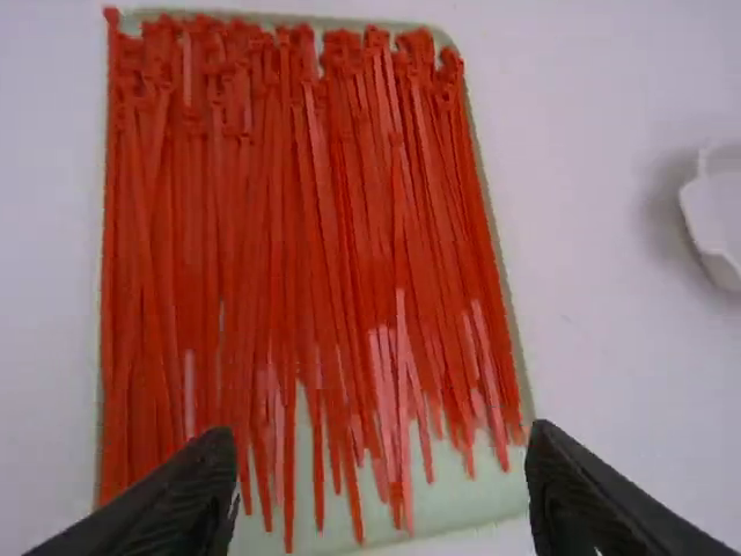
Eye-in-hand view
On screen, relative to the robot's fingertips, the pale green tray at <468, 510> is lower.
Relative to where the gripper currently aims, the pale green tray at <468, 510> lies 5.5 cm to the right and 18.0 cm down.
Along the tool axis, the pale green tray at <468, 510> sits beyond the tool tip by 12.0 cm.
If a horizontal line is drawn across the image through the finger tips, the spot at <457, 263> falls above it.
